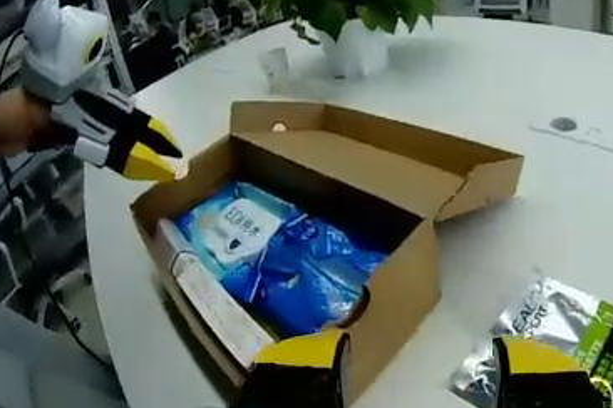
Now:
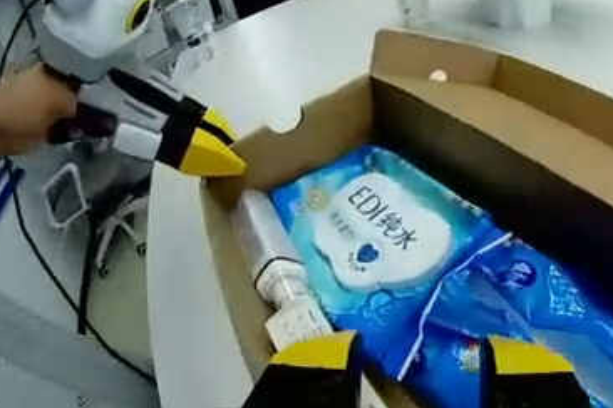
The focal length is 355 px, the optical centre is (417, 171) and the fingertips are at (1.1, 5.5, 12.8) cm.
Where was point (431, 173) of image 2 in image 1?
[270, 191]
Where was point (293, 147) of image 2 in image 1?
[186, 189]
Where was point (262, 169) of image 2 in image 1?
[167, 205]
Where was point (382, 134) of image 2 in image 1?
[244, 173]
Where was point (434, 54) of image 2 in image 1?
[274, 112]
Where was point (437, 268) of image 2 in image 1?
[269, 240]
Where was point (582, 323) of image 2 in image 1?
[346, 255]
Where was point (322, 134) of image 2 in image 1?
[203, 178]
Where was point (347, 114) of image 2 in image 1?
[217, 163]
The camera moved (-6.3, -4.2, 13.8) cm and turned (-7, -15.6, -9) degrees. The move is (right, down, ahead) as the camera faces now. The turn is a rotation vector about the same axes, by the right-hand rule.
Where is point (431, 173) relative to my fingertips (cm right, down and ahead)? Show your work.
Match in image 1: (270, 191)
Lens distortion: too large to triangulate
Depth ≈ 25.1 cm
Right of the camera = (x - centre x) * depth / focal length = (431 - 417) * 25.1 / 355 = 1.0 cm
Down from the camera = (y - centre y) * depth / focal length = (173 - 171) * 25.1 / 355 = 0.1 cm
Offset = (right, down, depth) - fingertips = (1.0, 0.1, 25.1) - (1.1, 5.5, 12.8) = (-0.1, -5.4, 12.3) cm
Would the fingertips close on that exact spot? no
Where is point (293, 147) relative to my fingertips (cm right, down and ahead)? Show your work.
Match in image 1: (186, 189)
Lens distortion: too large to triangulate
Depth ≈ 26.1 cm
Right of the camera ≈ -9.5 cm
Down from the camera ≈ -1.8 cm
Offset = (right, down, depth) - fingertips = (-9.5, -1.8, 26.1) - (1.1, 5.5, 12.8) = (-10.6, -7.3, 13.3) cm
Would the fingertips close on that exact spot? no
